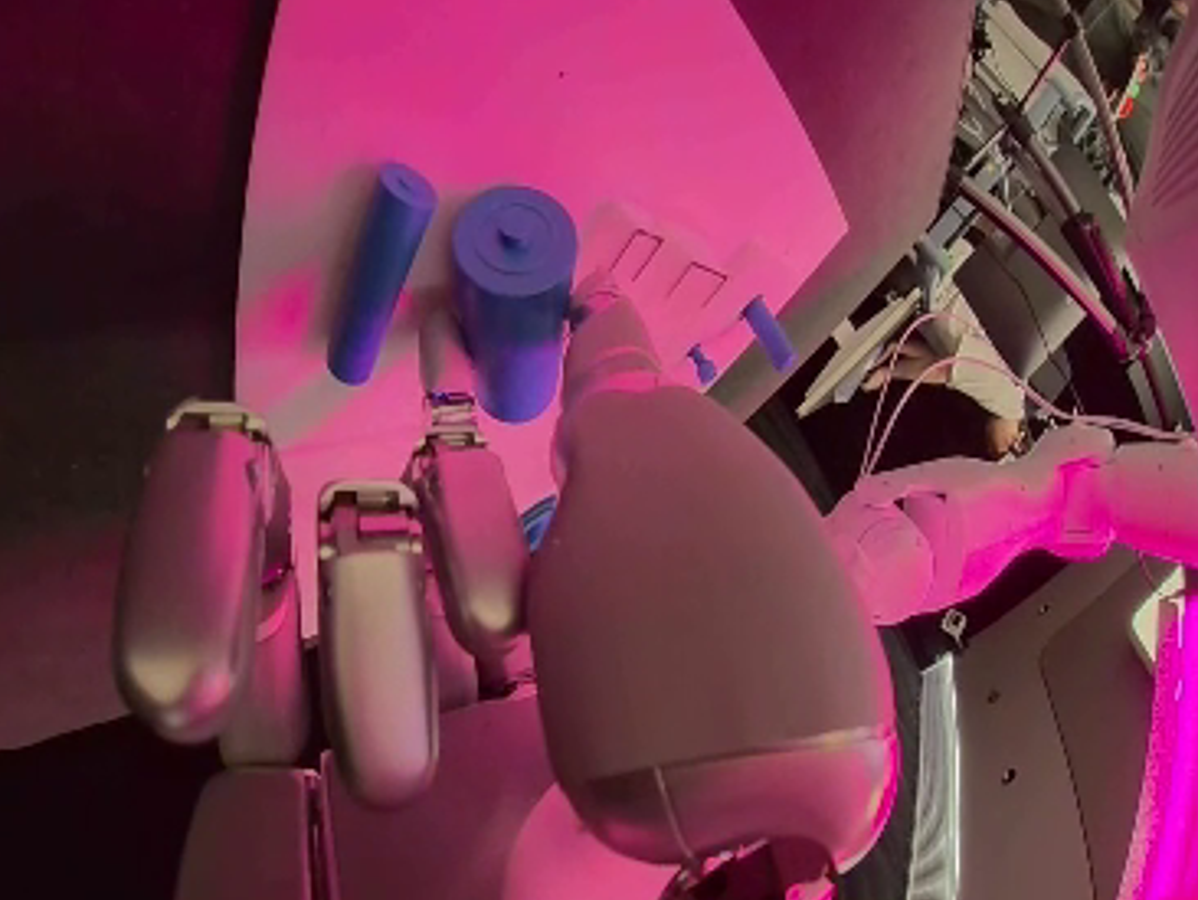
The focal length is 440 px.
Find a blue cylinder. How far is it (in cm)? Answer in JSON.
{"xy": [515, 296], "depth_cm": 10.8}
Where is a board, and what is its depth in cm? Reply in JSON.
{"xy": [528, 18], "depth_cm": 8.1}
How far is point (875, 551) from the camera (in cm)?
30.8
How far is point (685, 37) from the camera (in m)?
0.10
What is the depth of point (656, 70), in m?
0.11
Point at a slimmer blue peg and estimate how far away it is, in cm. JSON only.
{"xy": [374, 263], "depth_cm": 9.1}
